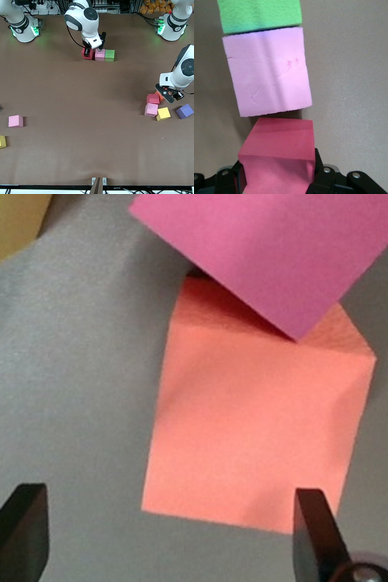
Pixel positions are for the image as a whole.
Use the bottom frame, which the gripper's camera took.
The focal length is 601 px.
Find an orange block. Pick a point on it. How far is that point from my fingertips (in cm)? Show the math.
Where the fingertips would meet: pixel (169, 532), depth ≈ 16.4 cm
Orange block: pixel (252, 420), depth ≈ 17.5 cm
Forward = object depth - fingertip depth = 17.5 - 16.4 = 1.1 cm
Right of the fingertips ≈ 2.4 cm
Down from the fingertips ≈ -2.9 cm
Straight-line distance = sqrt(forward^2 + right^2 + down^2) = sqrt(1.1^2 + 2.4^2 + (-2.9)^2) = 3.9 cm
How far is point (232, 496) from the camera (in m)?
0.182
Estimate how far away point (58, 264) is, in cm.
22.5
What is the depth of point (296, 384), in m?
0.171
